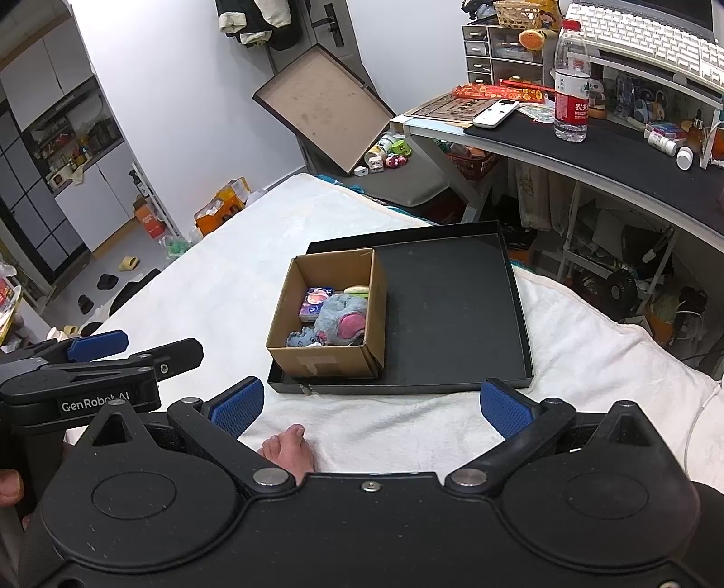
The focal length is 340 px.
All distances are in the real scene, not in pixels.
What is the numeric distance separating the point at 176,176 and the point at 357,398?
5.492 feet

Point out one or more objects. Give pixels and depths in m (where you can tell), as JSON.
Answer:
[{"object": "burger-shaped toy", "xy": [356, 290], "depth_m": 0.582}, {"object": "shallow black tray", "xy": [453, 317], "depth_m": 0.565}, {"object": "purple tissue pack", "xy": [317, 303]}, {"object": "small grey-blue plush", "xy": [302, 339]}, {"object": "cardboard box", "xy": [317, 362], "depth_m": 0.493}]

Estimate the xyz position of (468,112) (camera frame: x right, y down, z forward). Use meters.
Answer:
(0.203, -0.385, 0.603)

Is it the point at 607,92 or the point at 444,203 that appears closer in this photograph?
the point at 607,92

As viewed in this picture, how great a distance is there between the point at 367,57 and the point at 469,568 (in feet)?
4.76

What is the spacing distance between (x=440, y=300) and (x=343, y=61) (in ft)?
3.48

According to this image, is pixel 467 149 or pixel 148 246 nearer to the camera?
pixel 467 149

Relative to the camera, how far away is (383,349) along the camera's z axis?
0.53 metres

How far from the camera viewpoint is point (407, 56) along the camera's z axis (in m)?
0.98

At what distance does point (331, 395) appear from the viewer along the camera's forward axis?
518 mm

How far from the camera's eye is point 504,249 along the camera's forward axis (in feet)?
2.01

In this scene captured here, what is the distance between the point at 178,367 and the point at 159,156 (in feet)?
5.88

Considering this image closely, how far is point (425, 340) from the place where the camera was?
0.55 metres

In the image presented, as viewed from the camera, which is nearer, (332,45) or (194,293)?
(194,293)

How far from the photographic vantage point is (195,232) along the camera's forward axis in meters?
1.67

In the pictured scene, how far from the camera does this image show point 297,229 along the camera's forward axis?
0.85 metres

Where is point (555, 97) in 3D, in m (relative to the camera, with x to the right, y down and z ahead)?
(0.313, -0.340, 0.431)

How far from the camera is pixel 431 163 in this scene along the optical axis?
77.1 cm
